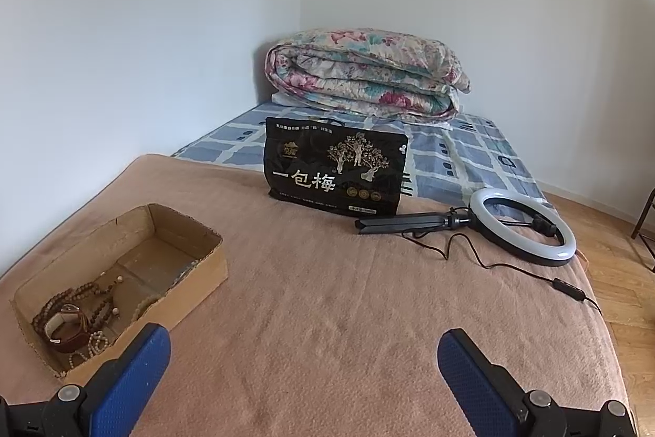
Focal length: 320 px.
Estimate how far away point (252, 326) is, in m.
0.36
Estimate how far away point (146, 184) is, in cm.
61.7
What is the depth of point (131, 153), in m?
0.67
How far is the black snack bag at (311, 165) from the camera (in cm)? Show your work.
True span: about 23.9 cm
Opposite edges: (262, 158), (403, 179)
Apparent span = sqrt((403 - 262)^2 + (179 - 158)^2) = 143 px
Distance from the camera = focal length * true span / apparent span = 320 * 23.9 / 143 = 53.5 cm
